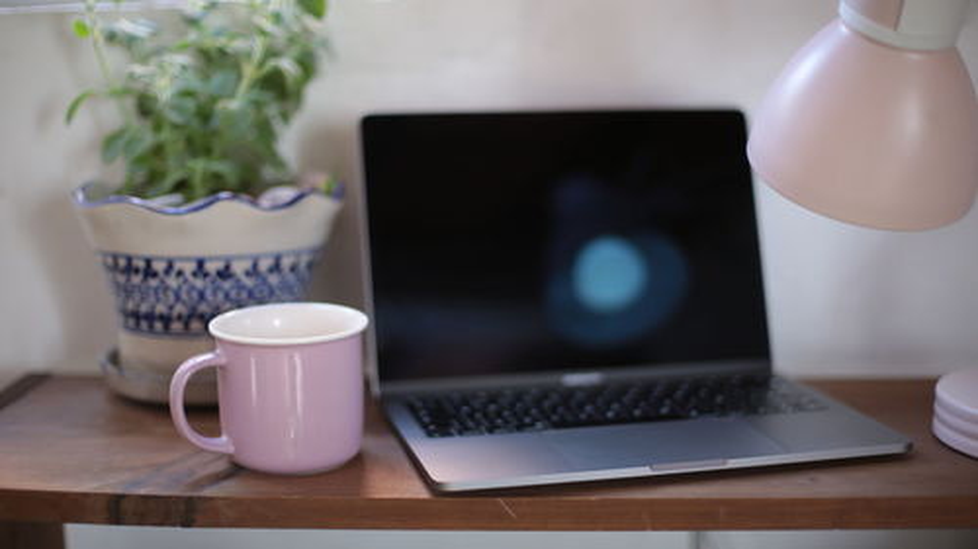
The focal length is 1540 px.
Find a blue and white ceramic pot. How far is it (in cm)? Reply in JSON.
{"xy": [196, 270], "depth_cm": 105.1}
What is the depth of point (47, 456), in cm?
99.6
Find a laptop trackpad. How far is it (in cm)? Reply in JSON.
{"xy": [662, 444], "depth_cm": 99.4}
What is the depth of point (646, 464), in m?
0.96
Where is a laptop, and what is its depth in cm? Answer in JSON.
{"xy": [579, 301], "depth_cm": 112.9}
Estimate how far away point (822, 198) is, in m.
0.91
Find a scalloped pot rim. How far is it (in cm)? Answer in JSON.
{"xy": [198, 204], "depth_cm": 103.3}
